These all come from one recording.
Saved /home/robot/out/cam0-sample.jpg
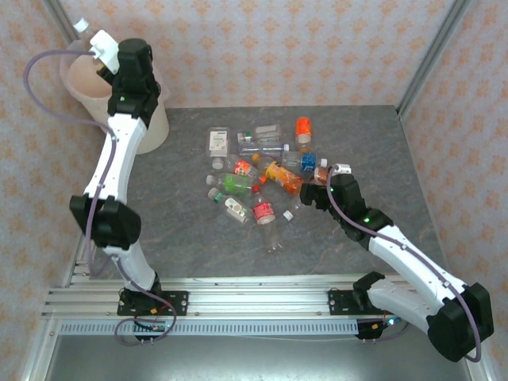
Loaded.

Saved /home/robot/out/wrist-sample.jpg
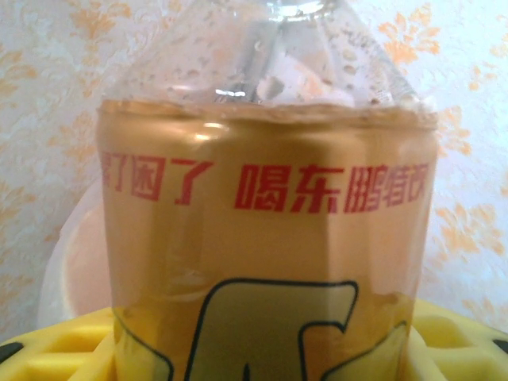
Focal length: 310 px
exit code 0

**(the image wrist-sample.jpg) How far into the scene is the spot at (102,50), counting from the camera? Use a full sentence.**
In camera coordinates, the spot at (102,50) has a depth of 26 centimeters.

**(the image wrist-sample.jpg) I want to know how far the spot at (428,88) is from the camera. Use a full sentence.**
Seen from the camera, the spot at (428,88) lies at a depth of 29 centimeters.

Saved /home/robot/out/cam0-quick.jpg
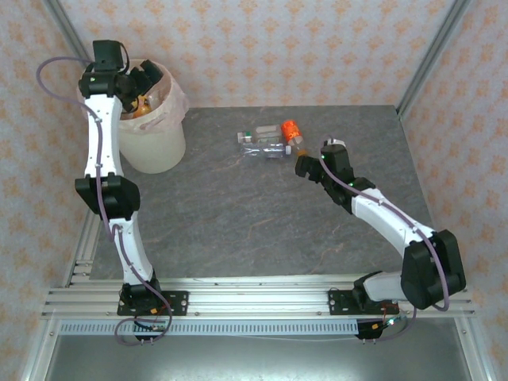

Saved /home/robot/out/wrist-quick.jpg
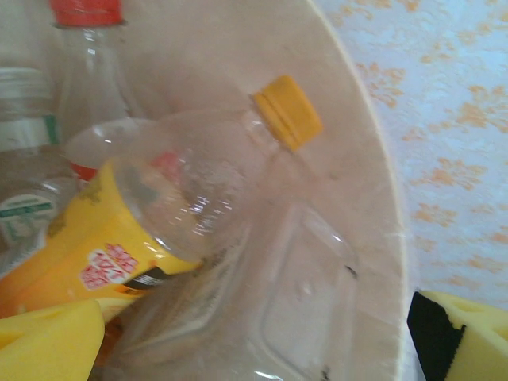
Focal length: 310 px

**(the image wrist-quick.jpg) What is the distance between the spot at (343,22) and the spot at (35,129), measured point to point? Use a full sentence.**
The spot at (343,22) and the spot at (35,129) are 23 centimeters apart.

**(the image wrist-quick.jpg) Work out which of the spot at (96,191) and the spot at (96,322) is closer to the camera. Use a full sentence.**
Measured from the camera, the closer of the spot at (96,191) and the spot at (96,322) is the spot at (96,322).

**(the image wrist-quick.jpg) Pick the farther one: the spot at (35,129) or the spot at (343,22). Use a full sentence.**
Comparing the spot at (35,129) with the spot at (343,22), the object at greater depth is the spot at (343,22).

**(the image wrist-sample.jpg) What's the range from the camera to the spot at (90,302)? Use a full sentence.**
Looking through the camera, the spot at (90,302) is about 25 centimeters away.

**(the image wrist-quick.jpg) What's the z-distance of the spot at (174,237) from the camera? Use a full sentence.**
The spot at (174,237) lies at roughly 13 centimeters from the camera.

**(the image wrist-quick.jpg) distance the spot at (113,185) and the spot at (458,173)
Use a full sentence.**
Between the spot at (113,185) and the spot at (458,173), the distance is 35 centimeters.

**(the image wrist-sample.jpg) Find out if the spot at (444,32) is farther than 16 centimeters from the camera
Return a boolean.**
true

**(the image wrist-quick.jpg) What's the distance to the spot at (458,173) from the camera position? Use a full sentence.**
In camera coordinates, the spot at (458,173) has a depth of 33 centimeters.

